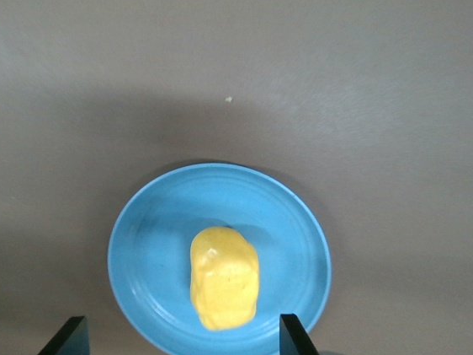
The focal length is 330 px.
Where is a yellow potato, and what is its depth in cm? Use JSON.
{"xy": [225, 268], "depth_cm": 26.5}
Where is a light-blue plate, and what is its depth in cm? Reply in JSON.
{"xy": [195, 197], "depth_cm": 30.1}
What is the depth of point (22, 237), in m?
0.34
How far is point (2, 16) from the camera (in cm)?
28.7
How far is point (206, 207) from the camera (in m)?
0.30
